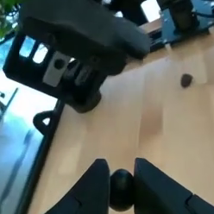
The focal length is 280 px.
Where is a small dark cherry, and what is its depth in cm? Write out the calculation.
Position in the image: (120, 188)
Opposite edges: (122, 169), (122, 210)
Size in pixels = 210 - 169 = 41 px
Actual size: about 1.4 cm
Depth = focal length * actual size / size in pixels = 280 * 1.4 / 41 = 9.6 cm
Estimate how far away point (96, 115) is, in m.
0.694
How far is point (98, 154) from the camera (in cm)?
59.0
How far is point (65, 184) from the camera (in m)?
0.581
